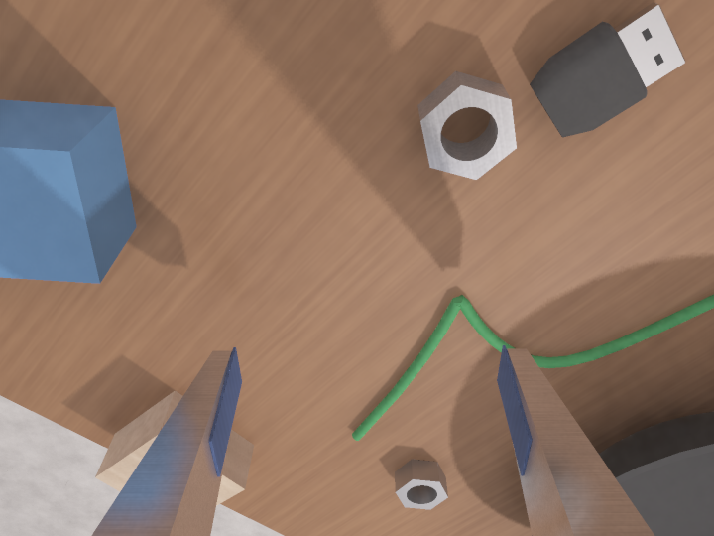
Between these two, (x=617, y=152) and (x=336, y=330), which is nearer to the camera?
(x=617, y=152)

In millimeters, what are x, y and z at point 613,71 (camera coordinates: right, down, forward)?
(52, -40, 121)

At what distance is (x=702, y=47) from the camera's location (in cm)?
12.7

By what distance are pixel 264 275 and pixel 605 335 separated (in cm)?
10.0

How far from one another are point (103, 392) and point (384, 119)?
12.7 cm

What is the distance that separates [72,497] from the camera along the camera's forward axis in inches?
57.89

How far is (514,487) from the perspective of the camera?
0.705 feet

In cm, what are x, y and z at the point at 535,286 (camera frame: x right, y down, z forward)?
(4.9, 0.5, 16.4)

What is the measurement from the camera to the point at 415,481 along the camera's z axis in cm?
20.0

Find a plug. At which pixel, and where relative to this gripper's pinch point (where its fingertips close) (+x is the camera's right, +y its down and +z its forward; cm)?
(606, 70), offset (4.8, -6.5, -3.1)

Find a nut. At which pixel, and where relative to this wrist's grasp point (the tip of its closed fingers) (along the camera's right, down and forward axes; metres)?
(479, 148), offset (0.025, -0.052, -0.017)

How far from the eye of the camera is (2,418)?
4.295ft

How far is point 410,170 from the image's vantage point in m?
0.14

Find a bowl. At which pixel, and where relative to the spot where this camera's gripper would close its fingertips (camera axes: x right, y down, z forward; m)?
(674, 484), offset (0.107, 0.050, 0.053)

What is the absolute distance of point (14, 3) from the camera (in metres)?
0.12

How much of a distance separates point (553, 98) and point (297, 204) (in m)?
0.07

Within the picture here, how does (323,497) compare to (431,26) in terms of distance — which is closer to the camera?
(431,26)

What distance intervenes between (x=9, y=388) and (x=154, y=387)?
47 millimetres

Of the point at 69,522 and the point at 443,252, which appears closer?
the point at 443,252

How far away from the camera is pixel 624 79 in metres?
0.12
